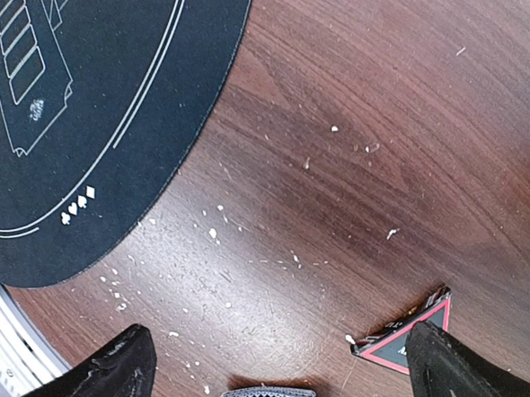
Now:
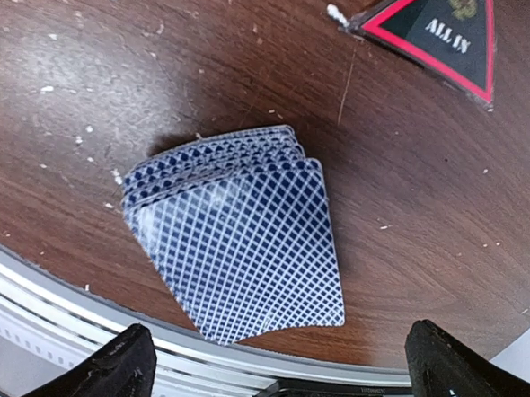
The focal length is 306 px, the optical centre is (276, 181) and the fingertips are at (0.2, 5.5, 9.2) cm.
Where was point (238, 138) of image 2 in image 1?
[285, 394]
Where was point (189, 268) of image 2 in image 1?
out of view
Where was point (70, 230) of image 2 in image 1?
out of view
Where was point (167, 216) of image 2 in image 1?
out of view
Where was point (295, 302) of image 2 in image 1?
out of view
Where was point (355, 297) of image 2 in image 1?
out of view
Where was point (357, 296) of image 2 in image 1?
out of view
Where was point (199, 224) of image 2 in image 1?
out of view
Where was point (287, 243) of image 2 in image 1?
out of view
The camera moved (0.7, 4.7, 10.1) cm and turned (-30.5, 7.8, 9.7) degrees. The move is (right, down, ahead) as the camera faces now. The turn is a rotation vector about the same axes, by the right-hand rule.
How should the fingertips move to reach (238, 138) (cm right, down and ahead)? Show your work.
Match in image 1: (285, 394)
Lens distortion: too large to triangulate
Estimated depth: about 10.0 cm
Right of the camera = (x - centre x) * depth / focal length = (238 - 276) * 10.0 / 306 = -1.2 cm
Down from the camera = (y - centre y) * depth / focal length = (138 - 181) * 10.0 / 306 = -1.4 cm
From the fingertips = (right, down, depth) - fingertips = (-1.2, -1.4, 10.0) - (0.2, 5.5, 9.2) = (-1.4, -6.9, 0.8) cm
Between the fingers? no
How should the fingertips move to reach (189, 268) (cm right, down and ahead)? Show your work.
Match in image 1: out of view, so can't triangulate
Estimated depth: about 9.9 cm
Right of the camera: about -3.0 cm
Down from the camera: about 3.0 cm
From the fingertips = (right, down, depth) - fingertips = (-3.0, 3.0, 9.9) - (0.2, 5.5, 9.2) = (-3.2, -2.5, 0.7) cm
Between the fingers? no
